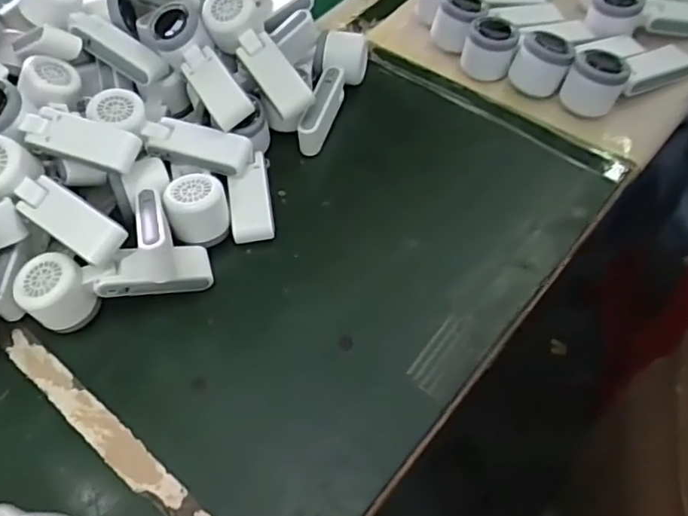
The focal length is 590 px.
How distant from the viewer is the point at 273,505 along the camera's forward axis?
0.448 metres

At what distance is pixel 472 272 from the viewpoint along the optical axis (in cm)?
57.2

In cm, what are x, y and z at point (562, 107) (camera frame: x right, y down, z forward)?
(24.2, -16.7, 66.4)

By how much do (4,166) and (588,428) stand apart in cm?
102.7

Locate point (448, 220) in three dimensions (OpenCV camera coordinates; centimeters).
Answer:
(10.6, -3.8, 60.1)

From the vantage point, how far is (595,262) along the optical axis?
1.102 meters

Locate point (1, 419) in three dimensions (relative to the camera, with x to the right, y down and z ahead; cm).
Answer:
(-28.7, 13.6, 48.6)

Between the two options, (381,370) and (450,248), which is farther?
(450,248)

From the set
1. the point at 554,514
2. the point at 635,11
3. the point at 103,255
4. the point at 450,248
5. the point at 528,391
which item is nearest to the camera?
the point at 103,255

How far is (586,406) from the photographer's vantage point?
3.622ft

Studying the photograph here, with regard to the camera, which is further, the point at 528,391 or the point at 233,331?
the point at 528,391

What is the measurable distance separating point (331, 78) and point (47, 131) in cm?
29.8

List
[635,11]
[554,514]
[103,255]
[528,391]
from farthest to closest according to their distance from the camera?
[528,391] → [554,514] → [635,11] → [103,255]

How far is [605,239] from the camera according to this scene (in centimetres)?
106.5

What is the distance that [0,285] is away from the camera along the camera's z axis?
1.689ft

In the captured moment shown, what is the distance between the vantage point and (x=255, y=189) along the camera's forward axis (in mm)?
590

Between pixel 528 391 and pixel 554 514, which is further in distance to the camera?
pixel 528 391

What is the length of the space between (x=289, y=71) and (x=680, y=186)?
0.569 metres

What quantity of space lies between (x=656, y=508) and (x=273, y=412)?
51.4cm

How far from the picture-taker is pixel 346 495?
45.0 cm

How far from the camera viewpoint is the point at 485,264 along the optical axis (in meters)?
0.576

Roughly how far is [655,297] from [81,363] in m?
0.812

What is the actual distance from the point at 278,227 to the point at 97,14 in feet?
1.047
